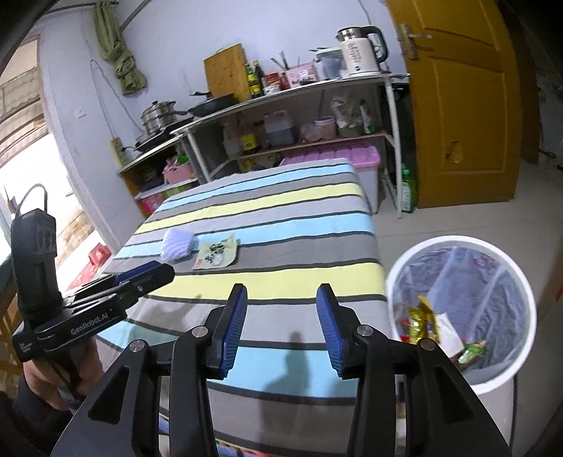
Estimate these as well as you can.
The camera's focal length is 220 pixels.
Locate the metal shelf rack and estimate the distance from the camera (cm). 292,105, 117.5 centimeters
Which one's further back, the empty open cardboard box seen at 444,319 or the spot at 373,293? No empty open cardboard box in view, so I can't say.
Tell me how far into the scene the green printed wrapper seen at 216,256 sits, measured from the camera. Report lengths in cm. 32.8 centimeters
